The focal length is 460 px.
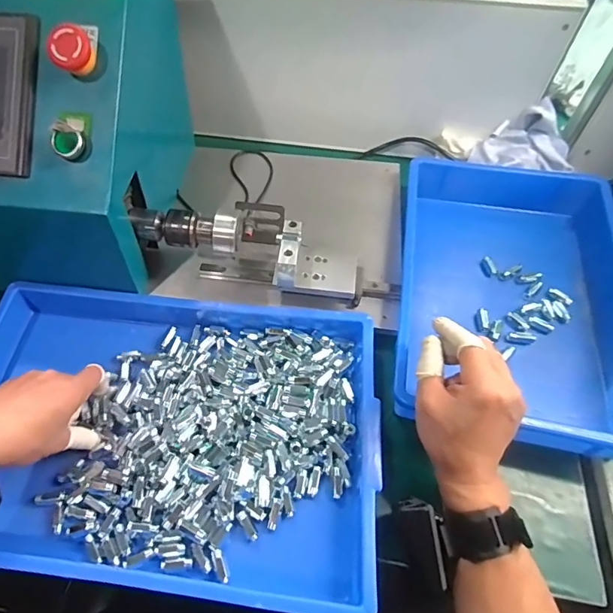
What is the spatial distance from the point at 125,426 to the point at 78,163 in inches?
10.30

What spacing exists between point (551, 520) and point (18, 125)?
61.9 centimetres

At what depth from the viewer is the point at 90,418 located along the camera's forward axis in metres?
0.463

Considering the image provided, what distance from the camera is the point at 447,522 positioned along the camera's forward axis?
0.406 m

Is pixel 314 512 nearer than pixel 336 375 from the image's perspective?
Yes

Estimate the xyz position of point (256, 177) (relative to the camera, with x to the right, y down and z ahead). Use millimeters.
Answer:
(-74, -183, 661)

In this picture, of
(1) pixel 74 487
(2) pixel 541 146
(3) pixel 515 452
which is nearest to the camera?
(1) pixel 74 487

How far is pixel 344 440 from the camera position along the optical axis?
0.473m

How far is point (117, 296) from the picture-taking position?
1.687 feet

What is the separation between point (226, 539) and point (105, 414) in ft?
0.568

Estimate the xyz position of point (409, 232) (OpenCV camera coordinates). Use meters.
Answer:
(0.120, -0.088, 0.574)

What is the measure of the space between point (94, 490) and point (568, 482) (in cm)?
46.1

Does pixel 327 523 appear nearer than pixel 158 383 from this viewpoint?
Yes

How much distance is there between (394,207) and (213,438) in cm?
38.7

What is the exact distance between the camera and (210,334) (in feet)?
1.737

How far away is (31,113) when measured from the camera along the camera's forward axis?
41.2 centimetres

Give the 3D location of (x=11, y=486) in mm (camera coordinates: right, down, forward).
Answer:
(-288, 176, 417)

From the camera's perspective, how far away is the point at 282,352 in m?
0.512

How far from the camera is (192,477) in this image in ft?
1.399

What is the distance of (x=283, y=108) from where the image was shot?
725mm

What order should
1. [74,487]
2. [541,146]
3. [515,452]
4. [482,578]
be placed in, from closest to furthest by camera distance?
1. [482,578]
2. [74,487]
3. [515,452]
4. [541,146]

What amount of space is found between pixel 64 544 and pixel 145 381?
0.169 meters

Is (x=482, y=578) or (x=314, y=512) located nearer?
(x=482, y=578)
